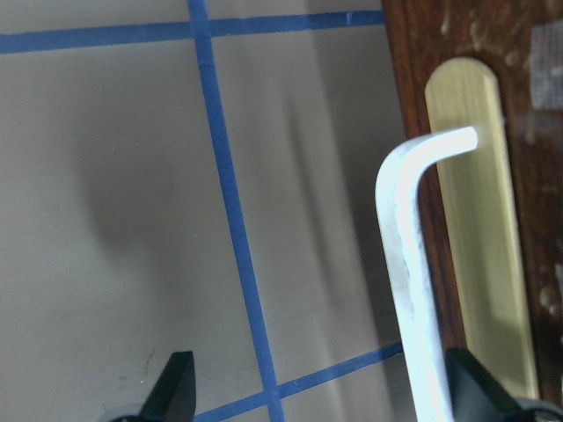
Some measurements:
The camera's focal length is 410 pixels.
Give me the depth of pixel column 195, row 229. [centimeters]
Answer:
25.3 cm
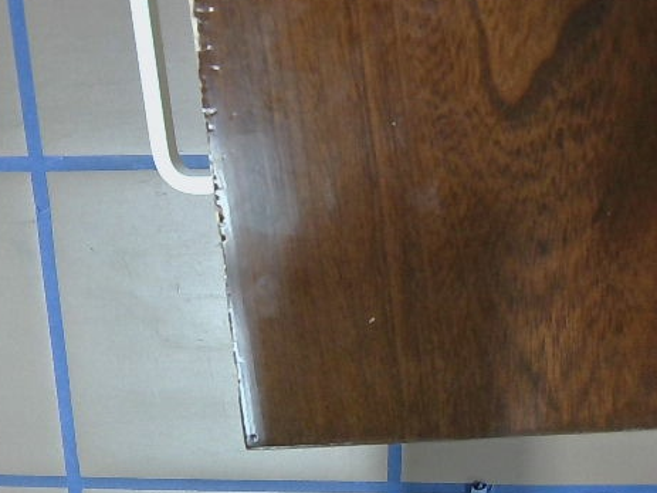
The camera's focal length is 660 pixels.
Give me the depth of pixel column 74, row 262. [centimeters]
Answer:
45.3 cm
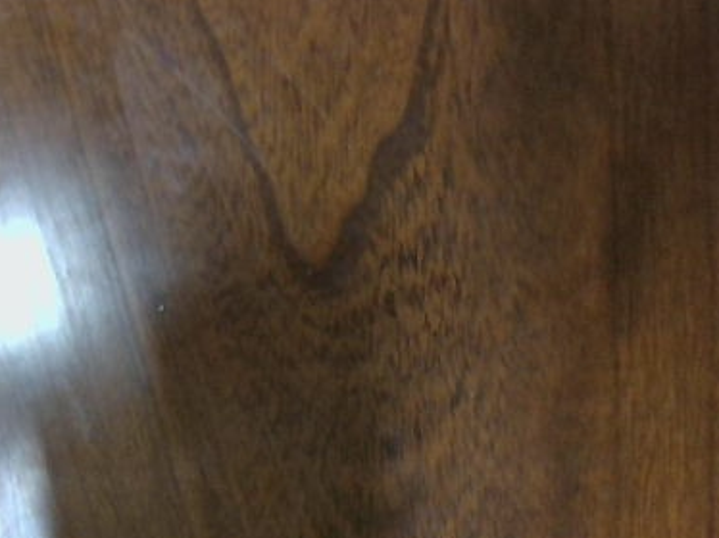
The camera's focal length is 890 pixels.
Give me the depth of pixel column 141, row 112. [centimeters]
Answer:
19.7 cm
